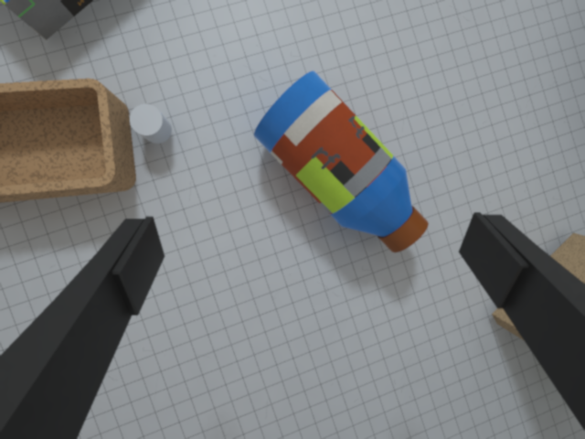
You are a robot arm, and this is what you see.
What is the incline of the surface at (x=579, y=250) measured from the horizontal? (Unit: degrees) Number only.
69
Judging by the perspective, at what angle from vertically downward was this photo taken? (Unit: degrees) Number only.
6
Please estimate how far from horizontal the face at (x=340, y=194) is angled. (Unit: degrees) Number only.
43
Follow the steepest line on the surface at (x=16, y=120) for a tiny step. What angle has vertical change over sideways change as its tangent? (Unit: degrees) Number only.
0
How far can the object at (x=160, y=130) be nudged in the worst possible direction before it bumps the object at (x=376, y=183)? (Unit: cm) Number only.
5.7
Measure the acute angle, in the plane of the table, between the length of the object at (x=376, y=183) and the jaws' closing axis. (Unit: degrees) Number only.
46
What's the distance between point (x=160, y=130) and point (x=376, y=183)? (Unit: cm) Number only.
13.6
